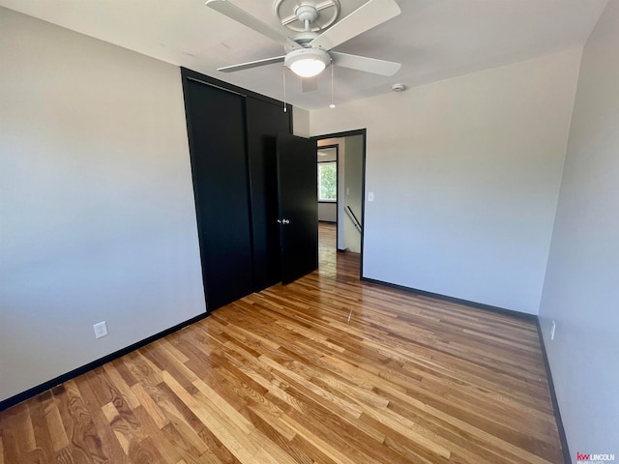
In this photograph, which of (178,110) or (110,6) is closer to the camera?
(110,6)

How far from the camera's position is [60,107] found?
164 cm

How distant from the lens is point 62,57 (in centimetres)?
163

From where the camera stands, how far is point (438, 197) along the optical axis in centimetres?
275

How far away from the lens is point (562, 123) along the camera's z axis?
2.10 metres

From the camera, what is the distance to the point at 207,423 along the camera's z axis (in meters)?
1.44

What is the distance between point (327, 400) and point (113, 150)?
2.36 m

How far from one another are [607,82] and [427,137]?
1428mm

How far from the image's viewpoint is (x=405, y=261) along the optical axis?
3090 mm

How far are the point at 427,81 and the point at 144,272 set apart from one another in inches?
131

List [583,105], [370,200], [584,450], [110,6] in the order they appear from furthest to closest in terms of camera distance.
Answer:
1. [370,200]
2. [583,105]
3. [110,6]
4. [584,450]

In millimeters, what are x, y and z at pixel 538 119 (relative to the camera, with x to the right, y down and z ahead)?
(2015, -992, 2178)

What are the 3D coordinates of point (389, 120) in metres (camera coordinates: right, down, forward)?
(0.95, -1.34, 2.96)

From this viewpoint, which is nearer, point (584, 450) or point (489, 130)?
point (584, 450)

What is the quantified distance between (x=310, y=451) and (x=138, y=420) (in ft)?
3.40

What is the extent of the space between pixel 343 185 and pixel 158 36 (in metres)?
3.53

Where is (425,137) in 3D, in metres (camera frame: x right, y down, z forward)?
(1.28, -1.05, 2.74)

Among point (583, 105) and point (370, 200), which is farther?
point (370, 200)

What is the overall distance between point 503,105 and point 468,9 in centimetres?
120

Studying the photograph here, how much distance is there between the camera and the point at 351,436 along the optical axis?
1.35m

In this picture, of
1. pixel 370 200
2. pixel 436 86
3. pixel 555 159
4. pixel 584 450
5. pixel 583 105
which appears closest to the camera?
pixel 584 450

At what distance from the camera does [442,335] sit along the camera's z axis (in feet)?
7.24

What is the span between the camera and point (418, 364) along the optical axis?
6.12 feet
